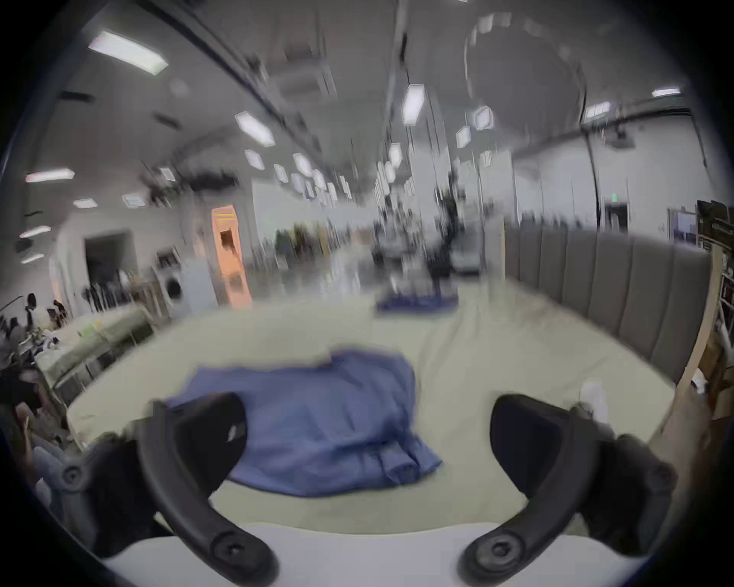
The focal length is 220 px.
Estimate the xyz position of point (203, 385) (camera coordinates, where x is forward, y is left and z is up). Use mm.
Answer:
(451, 446, -248)

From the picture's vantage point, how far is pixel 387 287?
288.8 centimetres

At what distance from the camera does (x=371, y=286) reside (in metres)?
2.985

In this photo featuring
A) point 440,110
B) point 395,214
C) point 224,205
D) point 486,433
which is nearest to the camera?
point 486,433

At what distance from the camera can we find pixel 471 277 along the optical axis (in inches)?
99.14

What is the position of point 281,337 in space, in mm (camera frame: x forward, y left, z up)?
(722, 303, -154)

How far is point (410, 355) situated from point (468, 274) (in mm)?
2283

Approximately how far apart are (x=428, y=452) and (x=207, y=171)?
7649mm

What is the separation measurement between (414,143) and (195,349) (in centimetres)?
685.7

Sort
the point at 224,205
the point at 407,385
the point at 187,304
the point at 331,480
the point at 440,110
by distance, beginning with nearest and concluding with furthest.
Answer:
the point at 331,480 → the point at 407,385 → the point at 187,304 → the point at 440,110 → the point at 224,205

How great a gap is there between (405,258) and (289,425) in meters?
4.052

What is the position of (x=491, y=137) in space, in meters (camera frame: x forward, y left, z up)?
(5.727, -4.557, 5.723)

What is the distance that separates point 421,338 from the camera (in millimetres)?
634

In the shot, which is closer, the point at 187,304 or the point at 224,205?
the point at 187,304

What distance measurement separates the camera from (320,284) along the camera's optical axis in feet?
11.465

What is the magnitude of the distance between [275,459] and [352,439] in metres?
0.137

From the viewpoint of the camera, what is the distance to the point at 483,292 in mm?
969

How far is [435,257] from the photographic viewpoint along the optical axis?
269.6 centimetres

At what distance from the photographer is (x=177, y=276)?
2095mm

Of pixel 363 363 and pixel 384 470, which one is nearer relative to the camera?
pixel 384 470

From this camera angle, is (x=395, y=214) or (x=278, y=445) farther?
(x=395, y=214)

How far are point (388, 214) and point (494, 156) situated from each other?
2.244m

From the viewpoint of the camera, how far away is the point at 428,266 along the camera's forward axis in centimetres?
269.1
